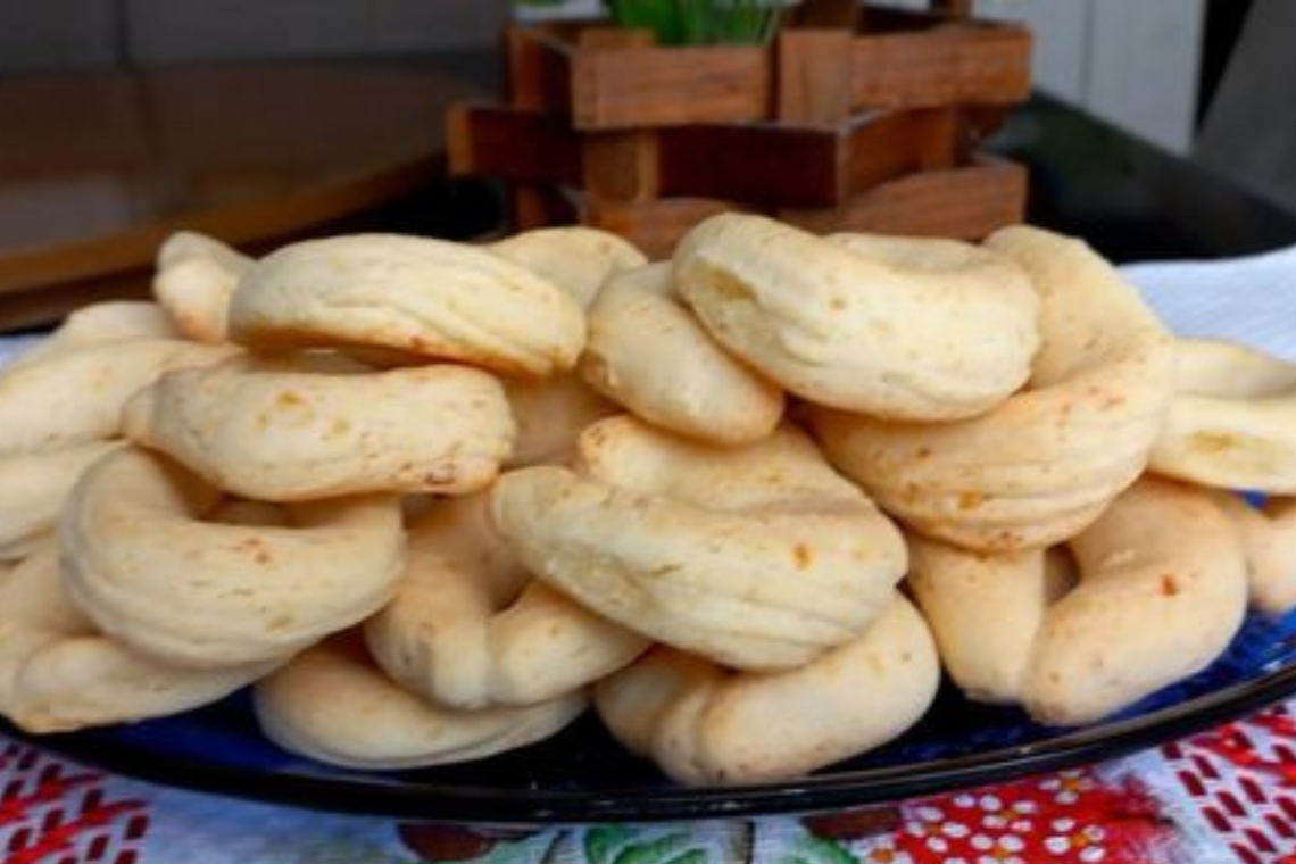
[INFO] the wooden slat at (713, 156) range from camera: 727mm.
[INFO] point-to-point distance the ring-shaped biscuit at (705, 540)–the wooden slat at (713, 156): 351mm.
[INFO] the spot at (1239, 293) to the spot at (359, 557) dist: 323mm.
